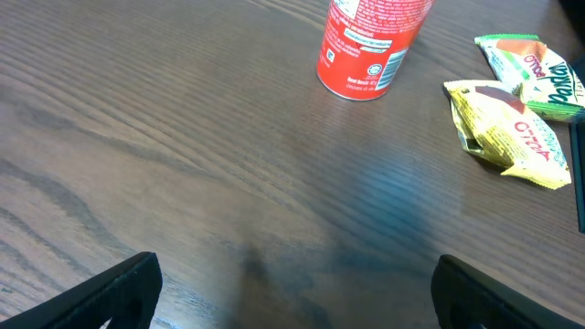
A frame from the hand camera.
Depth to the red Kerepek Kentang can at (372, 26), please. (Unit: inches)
7 inches
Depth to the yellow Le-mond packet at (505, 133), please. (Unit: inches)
8 inches
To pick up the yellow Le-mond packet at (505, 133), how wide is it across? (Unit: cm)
5 centimeters
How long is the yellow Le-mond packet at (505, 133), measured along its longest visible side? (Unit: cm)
11 centimeters
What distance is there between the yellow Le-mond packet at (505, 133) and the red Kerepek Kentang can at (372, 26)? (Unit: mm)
121 millimeters
